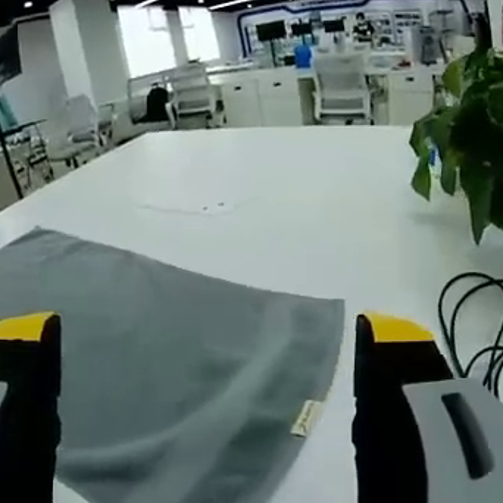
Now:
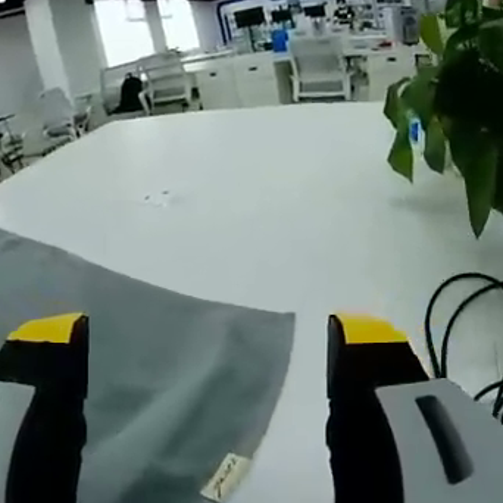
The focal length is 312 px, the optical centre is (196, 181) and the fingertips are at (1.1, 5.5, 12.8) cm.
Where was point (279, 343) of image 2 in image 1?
[331, 322]
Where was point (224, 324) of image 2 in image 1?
[288, 309]
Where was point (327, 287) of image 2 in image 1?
[363, 282]
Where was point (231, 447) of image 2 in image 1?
[308, 396]
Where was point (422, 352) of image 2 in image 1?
[435, 330]
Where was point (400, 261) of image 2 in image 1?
[417, 263]
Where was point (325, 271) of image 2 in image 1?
[361, 270]
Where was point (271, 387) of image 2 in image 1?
[329, 355]
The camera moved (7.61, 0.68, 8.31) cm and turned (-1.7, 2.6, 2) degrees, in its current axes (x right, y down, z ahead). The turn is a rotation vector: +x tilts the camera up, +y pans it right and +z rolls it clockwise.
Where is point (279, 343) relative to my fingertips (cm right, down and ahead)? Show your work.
In image 1: (331, 322)
Lens distortion: too large to triangulate
Depth by eye ≈ 24.5 cm
Right of the camera ≈ 7.4 cm
Down from the camera ≈ 14.5 cm
From the fingertips = (right, down, depth) − fingertips = (7.4, 14.5, 24.5) − (1.1, 5.5, 12.8) = (6.3, 9.0, 11.7) cm
Between the fingers? no
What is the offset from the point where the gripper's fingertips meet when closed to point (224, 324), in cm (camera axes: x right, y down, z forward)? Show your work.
In image 1: (288, 309)
Lens distortion: too large to triangulate
Depth by eye ≈ 28.1 cm
Right of the camera ≈ 2.7 cm
Down from the camera ≈ 14.0 cm
From the fingertips = (right, down, depth) − fingertips = (2.7, 14.0, 28.1) − (1.1, 5.5, 12.8) = (1.6, 8.5, 15.3) cm
Between the fingers? no
